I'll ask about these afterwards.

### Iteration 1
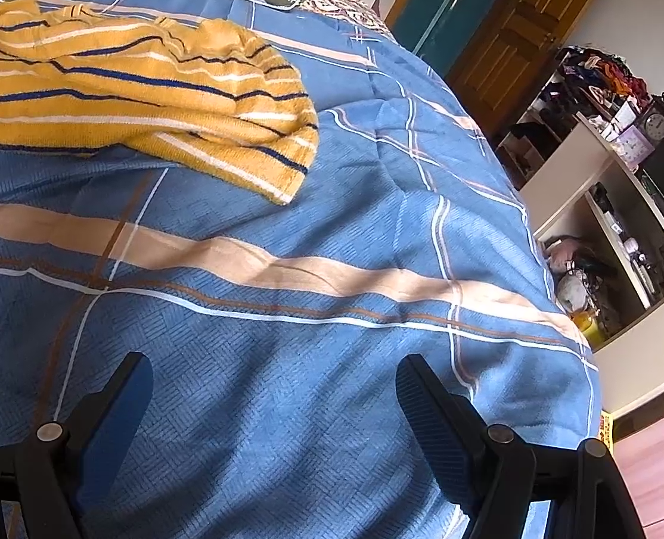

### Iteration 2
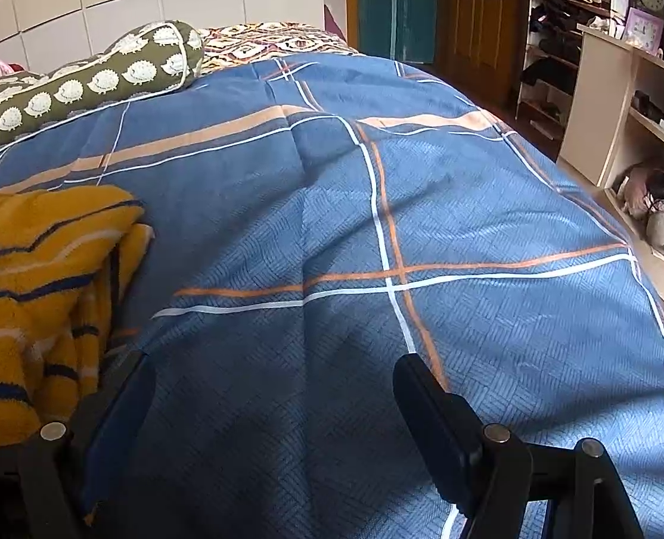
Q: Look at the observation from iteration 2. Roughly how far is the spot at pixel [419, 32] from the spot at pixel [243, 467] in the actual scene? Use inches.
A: They're about 130.6 inches apart.
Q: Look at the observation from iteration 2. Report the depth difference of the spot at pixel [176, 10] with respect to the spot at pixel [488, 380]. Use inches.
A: About 50.0 inches further away.
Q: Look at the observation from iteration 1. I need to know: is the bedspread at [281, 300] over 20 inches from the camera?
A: Nope
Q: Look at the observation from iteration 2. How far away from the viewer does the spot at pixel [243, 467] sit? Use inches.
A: 4.3 inches or so.
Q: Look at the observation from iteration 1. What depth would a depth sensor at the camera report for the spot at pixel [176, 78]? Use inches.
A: 8.4 inches or so.
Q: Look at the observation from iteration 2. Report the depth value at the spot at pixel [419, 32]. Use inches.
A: It's about 101.6 inches away.
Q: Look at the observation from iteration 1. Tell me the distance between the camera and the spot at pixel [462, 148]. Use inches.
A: Somewhere near 17.8 inches.
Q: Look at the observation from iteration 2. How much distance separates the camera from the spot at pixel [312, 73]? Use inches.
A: Around 17.4 inches.
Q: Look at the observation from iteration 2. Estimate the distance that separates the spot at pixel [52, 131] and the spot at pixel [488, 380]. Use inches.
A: Straight line: 21.8 inches.
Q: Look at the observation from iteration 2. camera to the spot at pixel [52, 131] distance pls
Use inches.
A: It's about 14.5 inches away.
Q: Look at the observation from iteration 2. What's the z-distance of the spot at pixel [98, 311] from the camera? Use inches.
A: About 5.6 inches.
